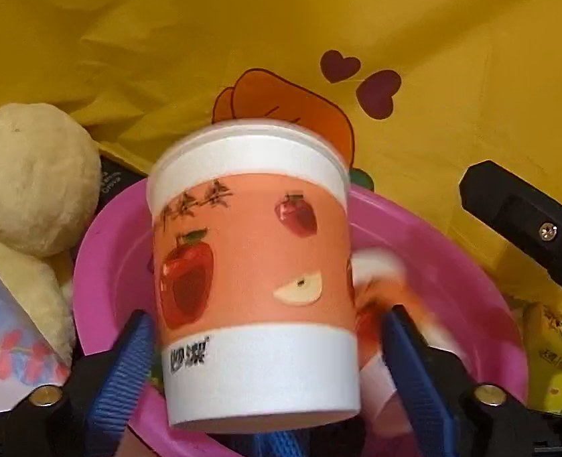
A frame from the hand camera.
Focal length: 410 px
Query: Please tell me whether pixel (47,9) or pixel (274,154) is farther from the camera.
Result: pixel (47,9)
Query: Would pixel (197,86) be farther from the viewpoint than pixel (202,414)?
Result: Yes.
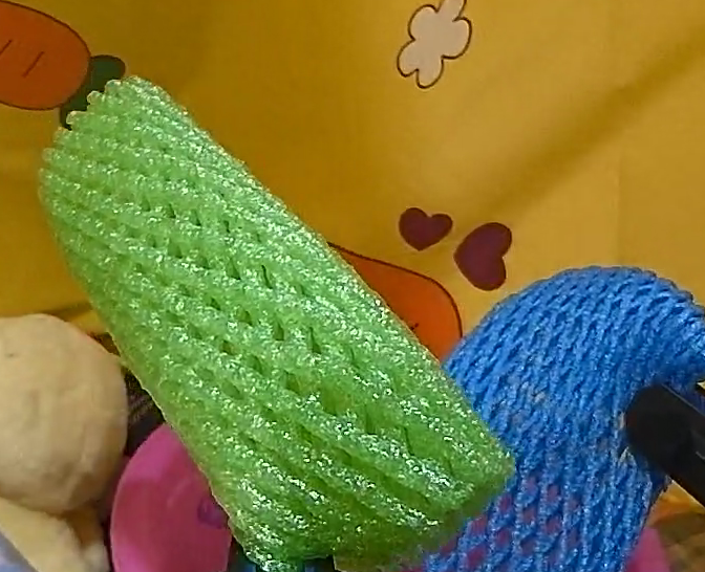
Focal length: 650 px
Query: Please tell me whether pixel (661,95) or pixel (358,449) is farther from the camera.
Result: pixel (661,95)
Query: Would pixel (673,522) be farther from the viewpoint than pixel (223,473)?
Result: Yes.
